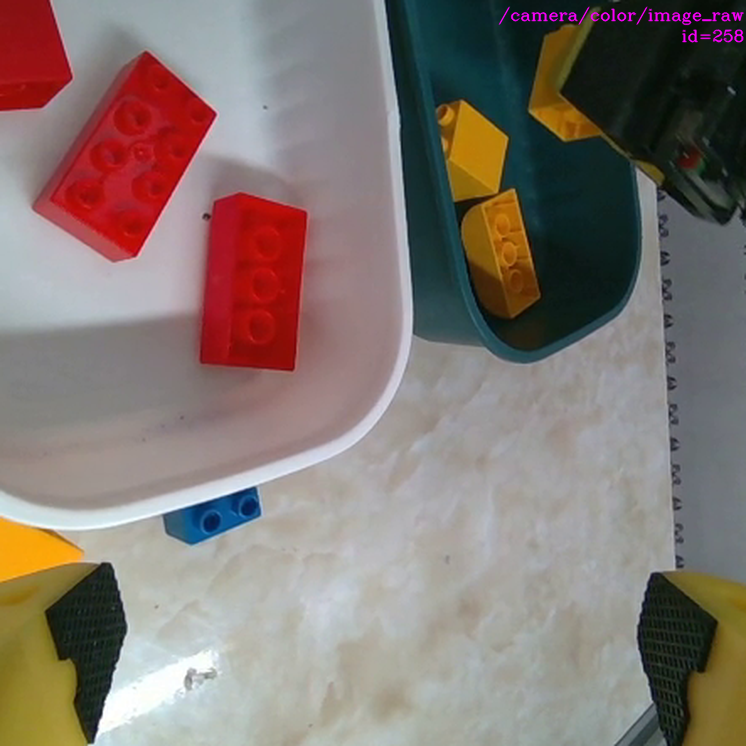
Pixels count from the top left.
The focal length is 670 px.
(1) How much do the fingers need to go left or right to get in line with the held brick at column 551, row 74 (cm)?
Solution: The left/right gap between the gripper fingers and the held brick at column 551, row 74 measures 7.4 centimeters to the right.
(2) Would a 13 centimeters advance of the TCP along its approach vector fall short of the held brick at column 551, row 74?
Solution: yep
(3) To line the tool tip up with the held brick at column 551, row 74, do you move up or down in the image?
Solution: In this camera frame, the fingers aim at the held brick at column 551, row 74 once they move up.
